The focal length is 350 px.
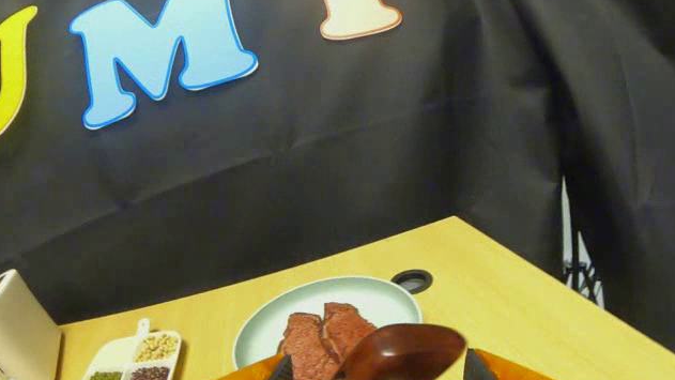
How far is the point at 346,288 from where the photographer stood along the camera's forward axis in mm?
389

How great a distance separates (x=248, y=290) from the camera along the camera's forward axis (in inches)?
18.42

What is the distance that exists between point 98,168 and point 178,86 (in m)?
0.218

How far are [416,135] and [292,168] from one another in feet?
0.767

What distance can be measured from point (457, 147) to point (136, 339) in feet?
2.151

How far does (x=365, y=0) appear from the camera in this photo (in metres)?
0.568

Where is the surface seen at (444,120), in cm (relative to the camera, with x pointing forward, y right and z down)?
(61.4, 19.8, -15.2)

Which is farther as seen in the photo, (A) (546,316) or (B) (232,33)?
(B) (232,33)

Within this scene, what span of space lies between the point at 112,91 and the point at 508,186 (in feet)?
2.571

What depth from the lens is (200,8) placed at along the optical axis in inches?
20.40

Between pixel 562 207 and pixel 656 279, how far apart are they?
11.24 inches

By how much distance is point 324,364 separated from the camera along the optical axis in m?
0.274

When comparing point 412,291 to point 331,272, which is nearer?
point 412,291

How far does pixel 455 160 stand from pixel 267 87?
38.0 centimetres

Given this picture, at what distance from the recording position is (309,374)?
0.265 m

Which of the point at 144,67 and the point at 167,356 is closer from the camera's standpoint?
the point at 167,356

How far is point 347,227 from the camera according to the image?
0.622m

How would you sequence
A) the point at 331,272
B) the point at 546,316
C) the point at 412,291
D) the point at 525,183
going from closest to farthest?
the point at 546,316 < the point at 412,291 < the point at 331,272 < the point at 525,183

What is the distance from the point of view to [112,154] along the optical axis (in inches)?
20.28

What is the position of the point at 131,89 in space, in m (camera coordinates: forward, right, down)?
(0.516, -0.378, -0.212)

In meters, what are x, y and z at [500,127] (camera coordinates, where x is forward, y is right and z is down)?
(0.601, 0.309, -0.142)

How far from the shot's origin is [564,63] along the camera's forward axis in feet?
1.633

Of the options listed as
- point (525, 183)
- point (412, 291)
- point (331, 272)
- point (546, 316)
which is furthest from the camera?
point (525, 183)
